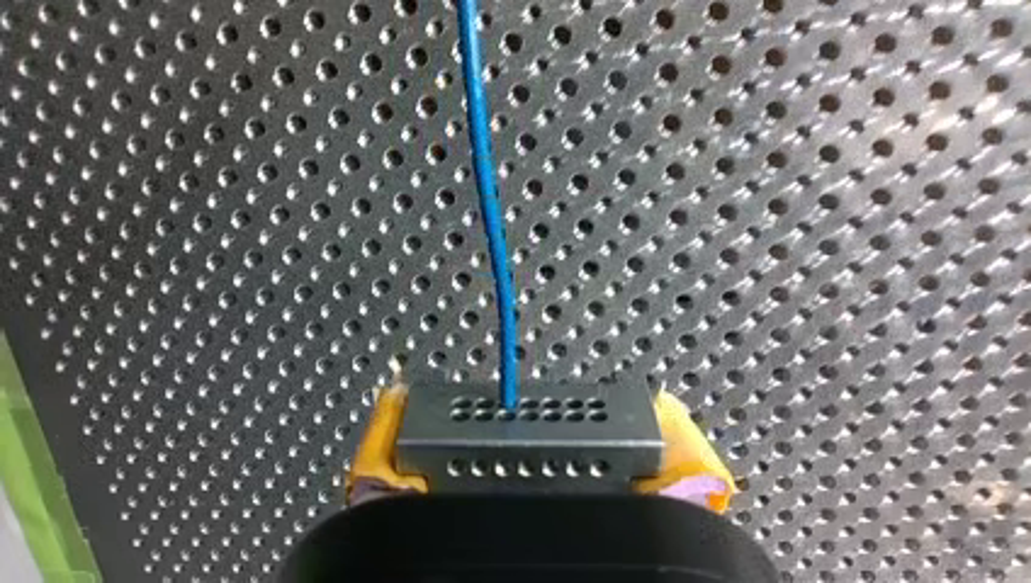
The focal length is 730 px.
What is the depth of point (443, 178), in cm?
32.2
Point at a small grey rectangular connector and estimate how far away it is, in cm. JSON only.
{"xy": [575, 443], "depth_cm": 11.5}
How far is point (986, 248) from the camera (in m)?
0.30
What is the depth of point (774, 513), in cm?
36.7
